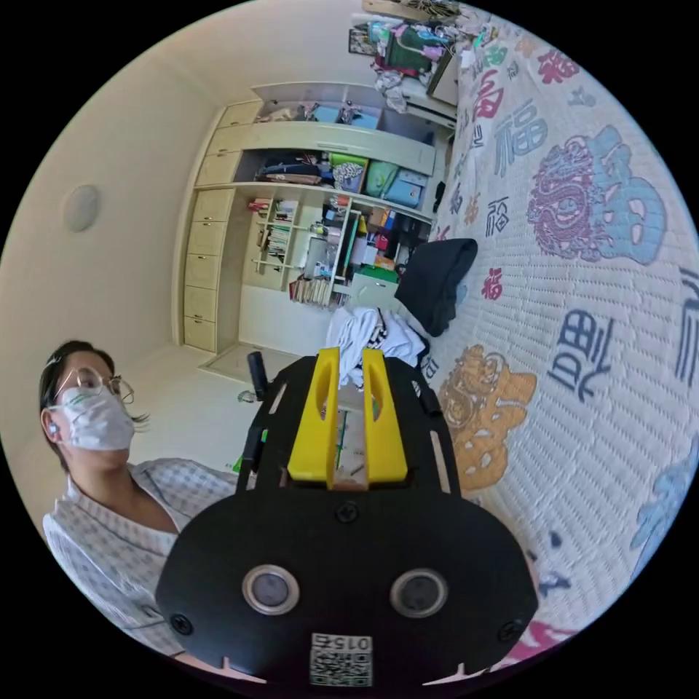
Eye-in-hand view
**Question:** The spot at pixel <234, 339> or the spot at pixel <274, 424>: which one is nearer the camera? Reply in plain English.
**Answer:** the spot at pixel <274, 424>

**Question:** At what distance from the camera does the spot at pixel <245, 352> appear in meters? No need to be exact. Reply in plain English.
**Answer:** I'd say 2.5 meters.

**Question:** Which is nearer to us in this shot, the spot at pixel <252, 285> or the spot at pixel <212, 308>? Reply in plain English.
**Answer:** Going with the spot at pixel <212, 308>.

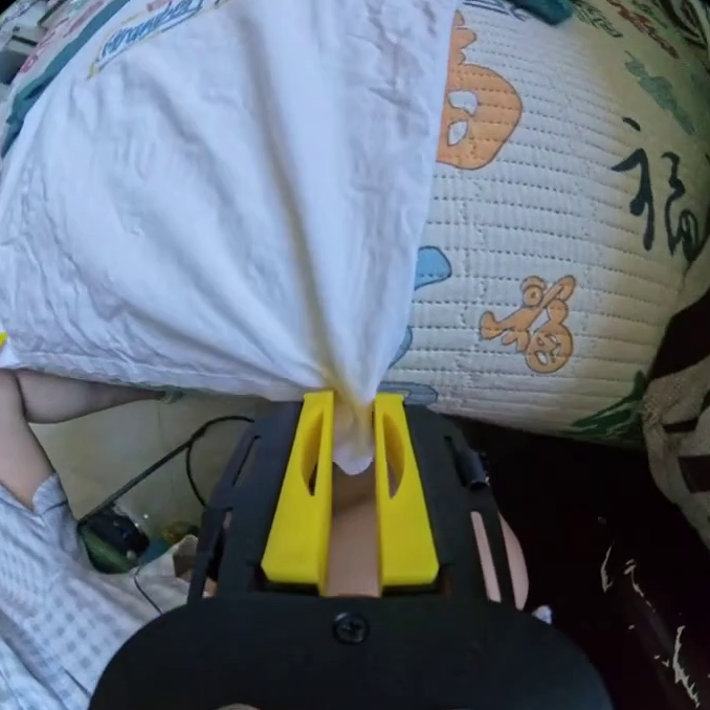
**Question:** The spot at pixel <386, 198> or the spot at pixel <441, 529>: which one is nearer the camera? Reply in plain English.
**Answer:** the spot at pixel <441, 529>

**Question:** Which is nearer to us in this shot, the spot at pixel <257, 534> or the spot at pixel <527, 230>? Reply in plain English.
**Answer:** Going with the spot at pixel <257, 534>.

